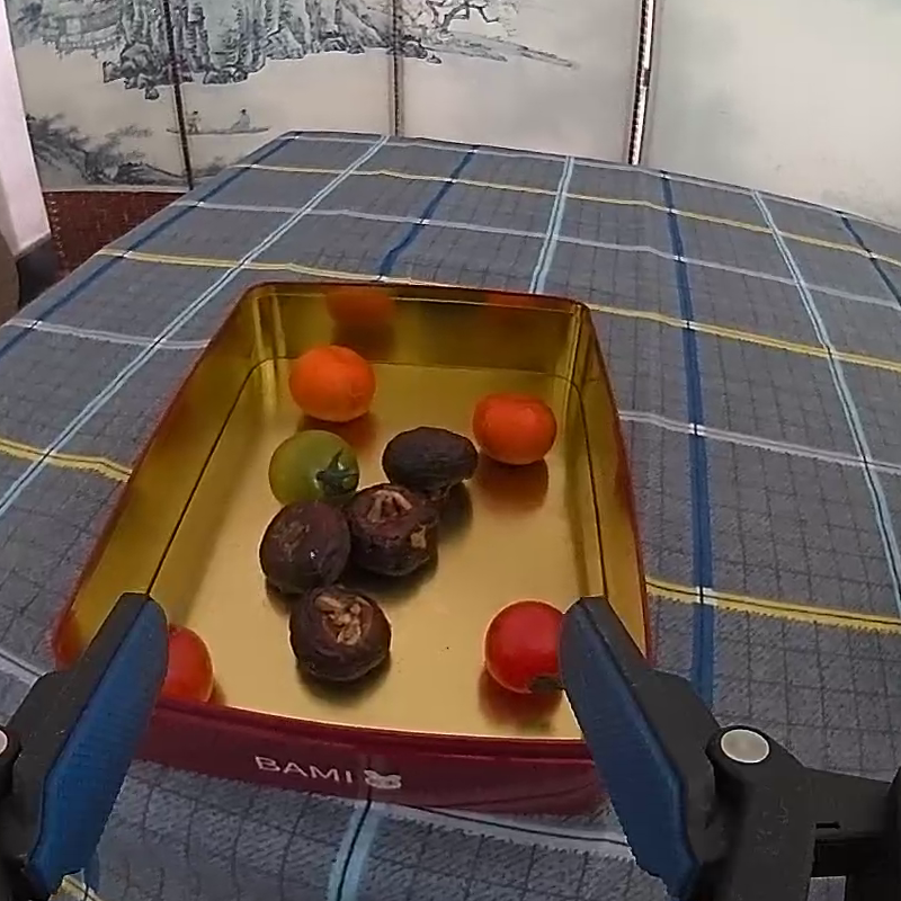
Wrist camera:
### For a two-finger grasp, how wide is the dark purple fruit at pixel [341, 632]? Reply in plain English.
That'd be about 34 mm.

### Can you estimate how far the dark purple fruit at pixel [341, 632] is from the green fruit at pixel [315, 464]? Reply in plain English.
Best guess: 74 mm.

